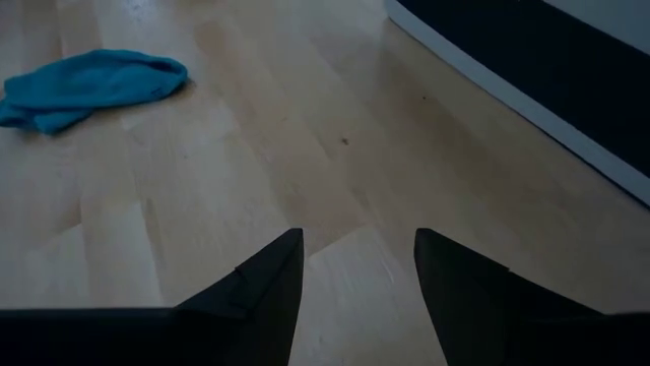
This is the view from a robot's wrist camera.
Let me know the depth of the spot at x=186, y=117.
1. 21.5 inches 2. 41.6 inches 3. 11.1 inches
3.
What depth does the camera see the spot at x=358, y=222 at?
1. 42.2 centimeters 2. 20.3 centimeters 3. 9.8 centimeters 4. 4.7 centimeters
2.
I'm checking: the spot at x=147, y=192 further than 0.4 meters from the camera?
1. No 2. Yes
1.
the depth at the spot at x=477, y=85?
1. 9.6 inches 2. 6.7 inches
1.
